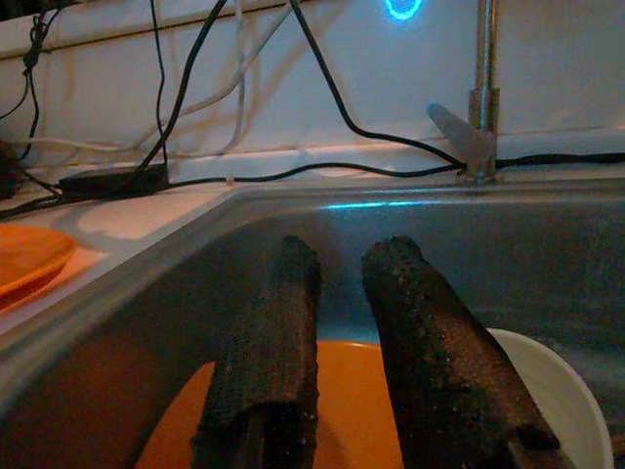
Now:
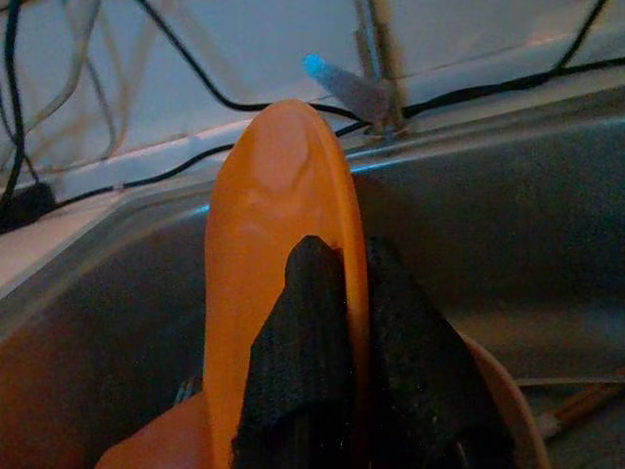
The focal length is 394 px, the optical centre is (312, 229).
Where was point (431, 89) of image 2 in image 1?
[519, 149]
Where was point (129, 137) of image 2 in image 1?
[246, 140]
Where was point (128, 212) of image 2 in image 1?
[242, 200]
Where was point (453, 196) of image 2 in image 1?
[531, 240]
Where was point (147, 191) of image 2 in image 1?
[256, 188]
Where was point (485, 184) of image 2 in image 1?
[562, 234]
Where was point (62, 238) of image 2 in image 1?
[184, 210]
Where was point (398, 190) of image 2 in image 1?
[484, 225]
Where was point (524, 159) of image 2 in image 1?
[601, 219]
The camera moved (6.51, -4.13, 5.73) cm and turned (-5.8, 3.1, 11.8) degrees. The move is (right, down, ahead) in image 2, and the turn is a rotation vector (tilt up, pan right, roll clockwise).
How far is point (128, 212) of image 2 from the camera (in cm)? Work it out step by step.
Match in image 1: (242, 200)
Lens distortion: small
Without the rotation = (242, 200) rotated by (5.8, -3.1, -11.8) degrees = (210, 177)
Disparity in x = 210 - 128 = 82 px
Pixels from centre = 210 - 312 = -102 px
Depth = (focal length * move right - pixels from centre * move ahead) / disparity = (394 * 6.51 - (-102) * 5.73) / 82 = (2564.94 - (-584.46)) / 82 = 3149.4 / 82 = 38.4 cm
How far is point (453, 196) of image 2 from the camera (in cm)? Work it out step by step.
Match in image 1: (531, 240)
Lens distortion: small
Without the rotation = (531, 240) rotated by (5.8, -3.1, -11.8) degrees = (499, 159)
Disparity in x = 499 - 453 = 46 px
Pixels from centre = 499 - 312 = 187 px
Depth = (focal length * move right - pixels from centre * move ahead) / disparity = (394 * 6.51 - 187 * 5.73) / 46 = (2564.94 - 1071.51) / 46 = 1493.43 / 46 = 32.5 cm
